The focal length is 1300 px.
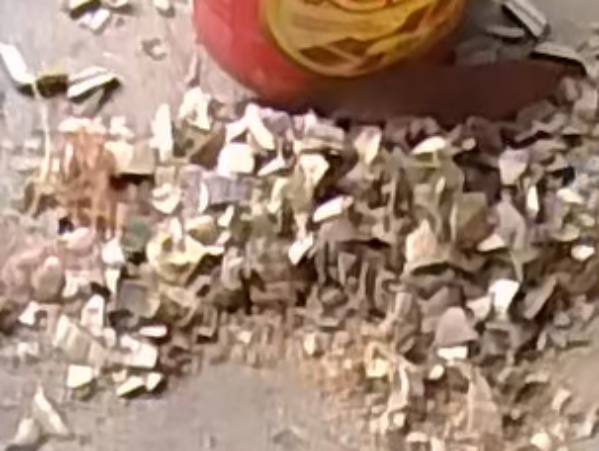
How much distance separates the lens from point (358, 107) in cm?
62.3

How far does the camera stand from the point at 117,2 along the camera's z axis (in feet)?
2.172

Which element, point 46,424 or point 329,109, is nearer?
point 46,424

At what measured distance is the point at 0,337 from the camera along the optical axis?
574mm

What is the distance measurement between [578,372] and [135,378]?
195 millimetres

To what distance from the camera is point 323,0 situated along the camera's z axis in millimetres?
566

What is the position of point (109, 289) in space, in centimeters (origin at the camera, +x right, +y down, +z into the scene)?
(-8.3, 2.8, 57.8)

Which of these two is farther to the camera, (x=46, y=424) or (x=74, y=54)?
(x=74, y=54)

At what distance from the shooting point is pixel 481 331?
566 millimetres

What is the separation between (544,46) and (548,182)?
9.4cm

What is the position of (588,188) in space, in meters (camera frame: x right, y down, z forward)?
(0.133, -0.017, 0.593)

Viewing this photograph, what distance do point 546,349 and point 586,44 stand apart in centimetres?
17.2

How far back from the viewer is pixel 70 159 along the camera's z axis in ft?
1.952

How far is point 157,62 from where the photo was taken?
2.125 ft

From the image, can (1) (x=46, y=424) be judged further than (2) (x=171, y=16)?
No

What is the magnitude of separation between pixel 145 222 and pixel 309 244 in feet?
0.250

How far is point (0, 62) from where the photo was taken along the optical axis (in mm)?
641

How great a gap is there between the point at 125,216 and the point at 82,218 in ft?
0.068

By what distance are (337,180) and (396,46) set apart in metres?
0.074

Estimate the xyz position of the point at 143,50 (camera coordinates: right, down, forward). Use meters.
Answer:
(-0.077, -0.087, 0.650)

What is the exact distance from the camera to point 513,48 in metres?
0.655
